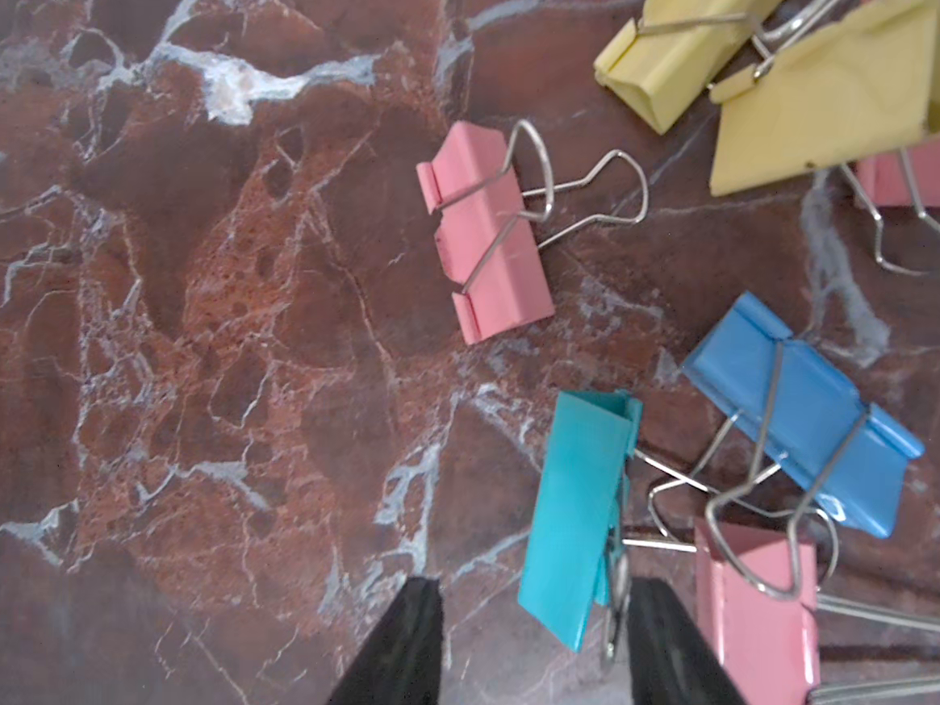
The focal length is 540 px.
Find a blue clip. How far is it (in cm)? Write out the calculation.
Pixel: (820, 408)
Endpoints: (774, 461), (847, 378)
Apparent span = √((847 - 774)² + (461 - 378)²) = 111 px
Actual span ≈ 2.7 cm
Distance from the camera = focal length × actual span / apparent span = 540 × 2.7 / 111 = 13.1 cm
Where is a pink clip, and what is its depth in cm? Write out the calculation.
Pixel: (503, 300)
Endpoints: (435, 241), (524, 215)
Apparent span = √((524 - 435)² + (241 - 215)²) = 93 px
Actual span ≈ 2.6 cm
Distance from the camera = focal length × actual span / apparent span = 540 × 2.6 / 93 = 15.1 cm
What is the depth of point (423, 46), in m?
0.17
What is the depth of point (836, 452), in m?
0.12
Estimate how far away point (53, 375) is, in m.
0.20
